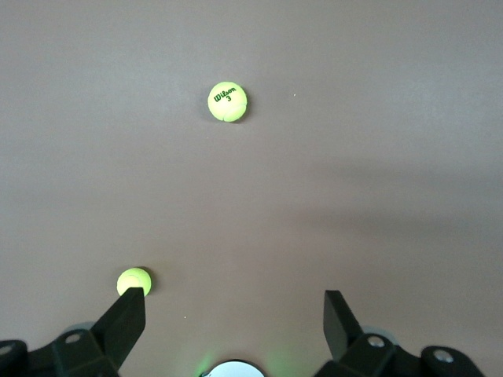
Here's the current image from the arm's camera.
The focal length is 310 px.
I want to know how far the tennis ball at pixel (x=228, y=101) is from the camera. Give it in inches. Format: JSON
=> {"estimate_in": 20}
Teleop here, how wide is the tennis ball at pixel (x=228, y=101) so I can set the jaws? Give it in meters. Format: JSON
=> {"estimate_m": 0.07}
